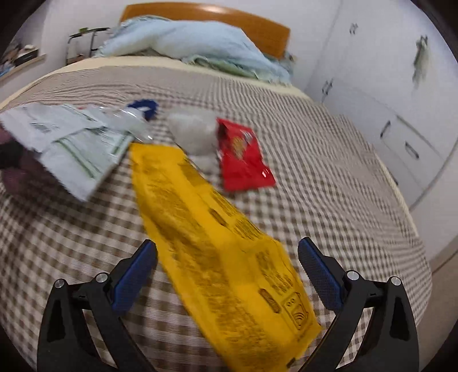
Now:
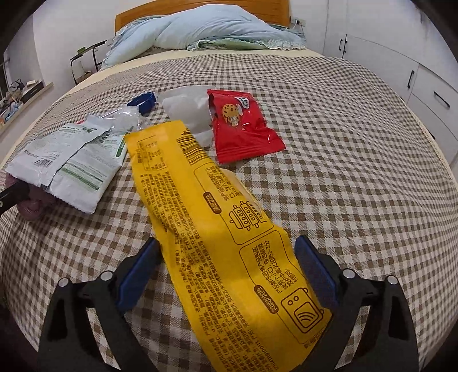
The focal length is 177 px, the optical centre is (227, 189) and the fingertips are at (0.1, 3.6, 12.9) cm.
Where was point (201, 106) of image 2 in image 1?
[210, 132]
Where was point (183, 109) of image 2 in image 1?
[192, 130]
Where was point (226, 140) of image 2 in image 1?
[233, 170]
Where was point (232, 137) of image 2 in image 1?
[238, 168]
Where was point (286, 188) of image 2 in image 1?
[277, 219]
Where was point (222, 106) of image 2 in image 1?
[233, 138]
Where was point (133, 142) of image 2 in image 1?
[138, 152]
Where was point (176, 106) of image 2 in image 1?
[187, 125]
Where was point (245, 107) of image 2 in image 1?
[249, 142]
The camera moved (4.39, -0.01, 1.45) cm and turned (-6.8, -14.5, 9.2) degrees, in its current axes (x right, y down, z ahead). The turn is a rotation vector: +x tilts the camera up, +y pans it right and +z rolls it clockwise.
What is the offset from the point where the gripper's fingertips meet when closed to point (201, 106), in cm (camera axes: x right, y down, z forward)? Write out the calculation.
Match in image 1: (210, 132)
Lens distortion: small
With the camera's turn undone = (210, 132) rotated by (6.8, 14.5, -9.2) degrees = (244, 108)
Shift in x = 244 - 201 = 43 px
Pixels from centre = 244 - 227 = 17 px
Depth = (focal length × move right - pixels from centre × move ahead) / shift = (177 × 4.39 - 17 × 1.45) / 43 = (777.03 - 24.65) / 43 = 752.38 / 43 = 17.5 cm
Right of the camera ≈ -2.8 cm
Down from the camera ≈ -9.1 cm
From the fingertips = (right, down, depth) - fingertips = (-2.8, -9.1, 17.5) - (0.1, 3.6, 12.9) = (-2.9, -12.7, 4.6) cm
Between the fingers? no
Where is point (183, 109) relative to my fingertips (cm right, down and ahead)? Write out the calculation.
Match in image 1: (192, 130)
Lens distortion: small
With the camera's turn undone = (192, 130) rotated by (6.8, 14.5, -9.2) degrees = (226, 110)
Shift in x = 226 - 183 = 43 px
Pixels from centre = 226 - 227 = -1 px
Depth = (focal length × move right - pixels from centre × move ahead) / shift = (177 × 4.39 - (-1) × 1.45) / 43 = (777.03 - (-1.45)) / 43 = 778.48 / 43 = 18.1 cm
Right of the camera ≈ -5.0 cm
Down from the camera ≈ -9.1 cm
From the fingertips = (right, down, depth) - fingertips = (-5.0, -9.1, 18.1) - (0.1, 3.6, 12.9) = (-5.1, -12.7, 5.2) cm
Between the fingers? no
